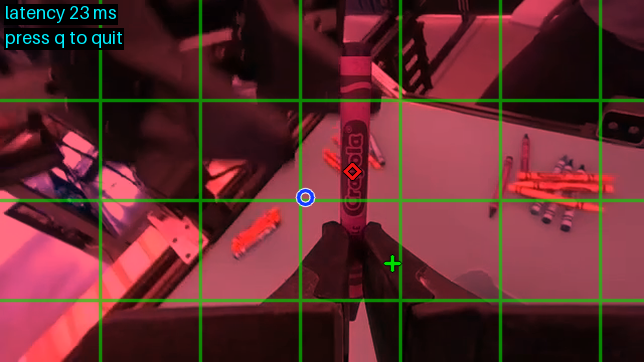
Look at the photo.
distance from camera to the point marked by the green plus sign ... 0.076 meters
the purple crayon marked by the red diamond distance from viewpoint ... 0.107 meters
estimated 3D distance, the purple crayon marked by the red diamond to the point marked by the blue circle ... 0.418 meters
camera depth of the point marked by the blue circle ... 0.523 meters
